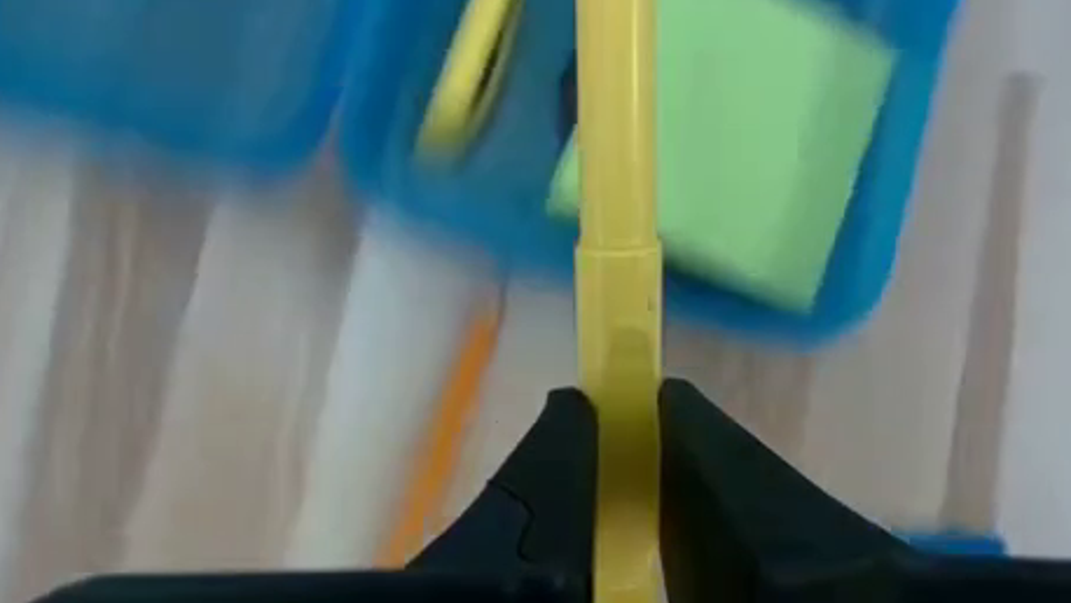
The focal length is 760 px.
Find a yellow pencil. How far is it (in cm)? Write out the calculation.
Location: (611, 141)
Edges: (575, 249), (659, 248)
Size in pixels = √((659 − 575)² + (249 − 248)²) = 84 px
Actual size ≈ 1.1 cm
Depth = focal length × actual size / size in pixels = 760 × 1.1 / 84 = 10.0 cm
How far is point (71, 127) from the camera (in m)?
0.215
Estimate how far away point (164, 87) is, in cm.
21.7
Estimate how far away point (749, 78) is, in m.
0.194
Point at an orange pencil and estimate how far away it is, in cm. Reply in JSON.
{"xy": [443, 424], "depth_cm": 21.3}
